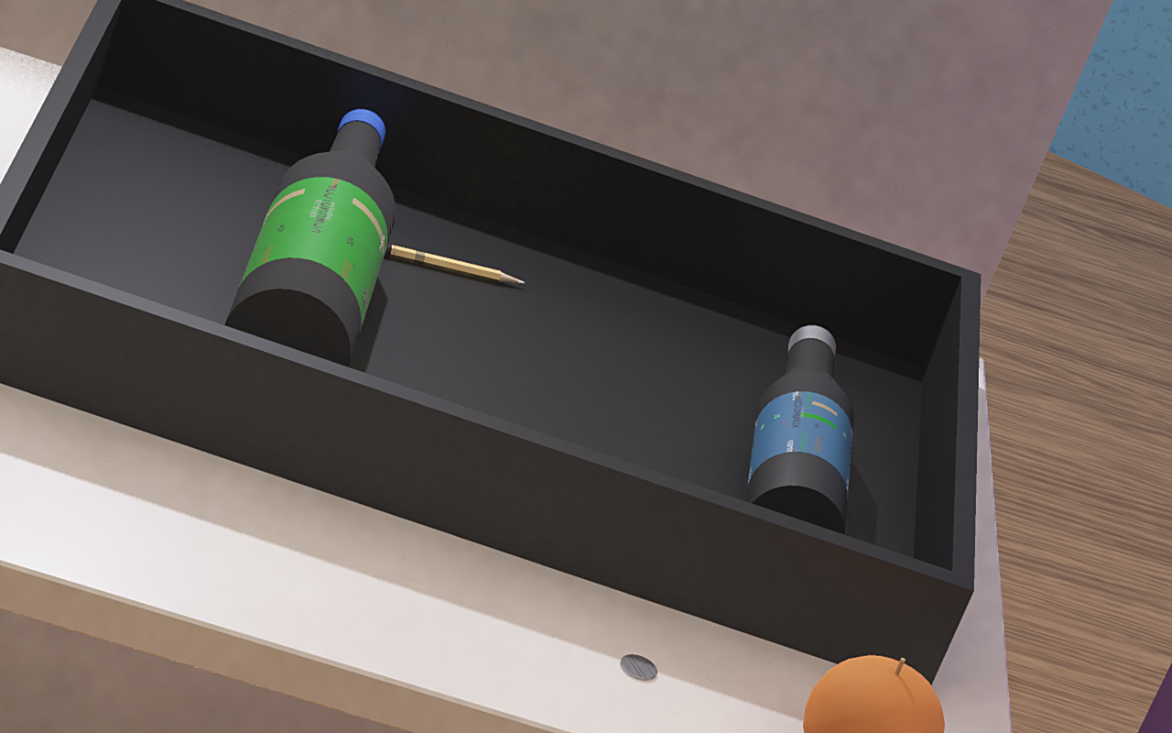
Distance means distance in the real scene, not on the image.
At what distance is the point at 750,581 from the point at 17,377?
43.2 centimetres

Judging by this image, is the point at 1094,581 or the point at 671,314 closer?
the point at 671,314

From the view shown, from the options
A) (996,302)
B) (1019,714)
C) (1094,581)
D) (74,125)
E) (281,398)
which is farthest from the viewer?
(996,302)

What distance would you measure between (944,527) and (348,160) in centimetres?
43.4

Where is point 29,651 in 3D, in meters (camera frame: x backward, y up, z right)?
(-2.962, -0.214, -0.417)

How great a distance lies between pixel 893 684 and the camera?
2138mm

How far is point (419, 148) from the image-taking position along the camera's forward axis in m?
2.575

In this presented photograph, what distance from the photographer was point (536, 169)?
2.574 meters

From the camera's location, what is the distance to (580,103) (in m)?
2.718

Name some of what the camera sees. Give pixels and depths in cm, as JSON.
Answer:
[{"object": "bottle", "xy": [804, 437], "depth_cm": 235.7}, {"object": "pencil", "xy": [449, 265], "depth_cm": 251.2}]

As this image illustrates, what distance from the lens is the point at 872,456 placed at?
2489 mm

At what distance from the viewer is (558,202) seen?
8.476 feet

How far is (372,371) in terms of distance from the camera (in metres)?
2.379

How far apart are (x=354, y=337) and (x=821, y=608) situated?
31.5 cm

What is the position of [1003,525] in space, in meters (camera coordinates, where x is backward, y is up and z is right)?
(-3.785, -0.152, 0.400)

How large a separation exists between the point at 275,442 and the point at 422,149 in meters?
0.388

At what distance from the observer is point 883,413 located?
2.542 meters

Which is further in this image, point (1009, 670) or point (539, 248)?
point (1009, 670)
